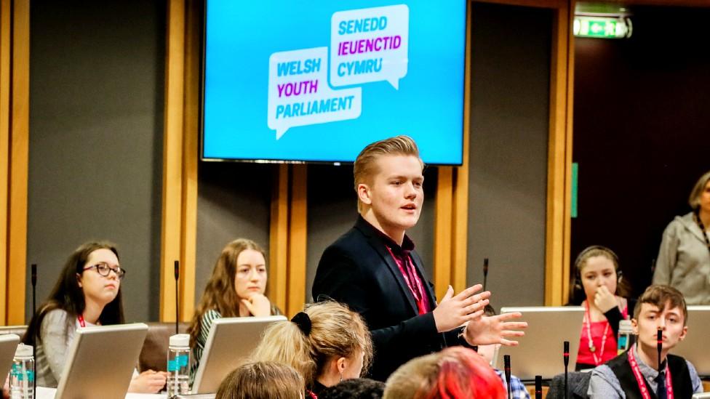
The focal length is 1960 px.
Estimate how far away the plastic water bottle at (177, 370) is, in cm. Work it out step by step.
Edge pixels: (177, 333), (177, 398)
Actual span ≈ 24.2 cm
Apparent span = 398 - 333 = 65 px
Distance = focal length * actual span / apparent span = 1960 * 24.2 / 65 = 729.7 cm
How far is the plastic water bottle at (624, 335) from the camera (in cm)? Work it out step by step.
Edge pixels: (622, 319), (621, 353)
Actual span ≈ 16.0 cm
Apparent span = sqrt((622 - 621)^2 + (353 - 319)^2) = 34 px
Distance = focal length * actual span / apparent span = 1960 * 16.0 / 34 = 922.4 cm
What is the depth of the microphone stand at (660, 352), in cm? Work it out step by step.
Edge pixels: (659, 327), (659, 371)
Actual span ≈ 14.1 cm
Apparent span = 371 - 327 = 44 px
Distance = focal length * actual span / apparent span = 1960 * 14.1 / 44 = 628.1 cm
